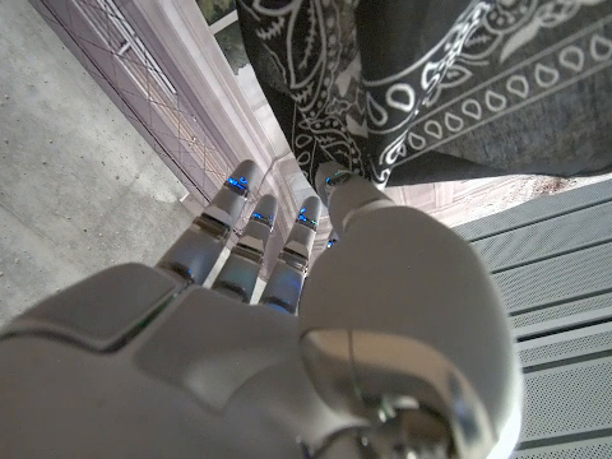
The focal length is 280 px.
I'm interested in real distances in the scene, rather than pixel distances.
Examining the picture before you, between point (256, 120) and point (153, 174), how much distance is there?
1.049 feet

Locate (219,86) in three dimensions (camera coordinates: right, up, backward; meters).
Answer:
(-0.150, 0.230, -0.502)

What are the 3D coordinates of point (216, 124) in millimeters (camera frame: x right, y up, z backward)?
(-169, 183, -541)

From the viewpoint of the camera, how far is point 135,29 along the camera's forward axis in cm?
43.6

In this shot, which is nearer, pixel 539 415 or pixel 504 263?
pixel 539 415

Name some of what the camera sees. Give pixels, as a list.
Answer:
- cloth (468, 77)

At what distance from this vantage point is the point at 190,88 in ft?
1.634

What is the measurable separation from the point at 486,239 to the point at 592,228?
0.403 metres

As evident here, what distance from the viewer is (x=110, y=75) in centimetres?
46.1

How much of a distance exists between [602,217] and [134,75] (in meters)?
1.804

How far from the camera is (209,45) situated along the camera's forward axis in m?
0.462

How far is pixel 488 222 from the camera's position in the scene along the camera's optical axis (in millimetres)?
1469

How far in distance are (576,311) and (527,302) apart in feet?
0.492

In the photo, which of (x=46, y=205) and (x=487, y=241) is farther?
(x=487, y=241)

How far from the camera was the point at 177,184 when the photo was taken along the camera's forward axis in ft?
2.549

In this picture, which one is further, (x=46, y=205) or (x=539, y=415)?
(x=539, y=415)

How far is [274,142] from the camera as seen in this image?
579 mm

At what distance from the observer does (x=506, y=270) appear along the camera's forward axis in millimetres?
1267
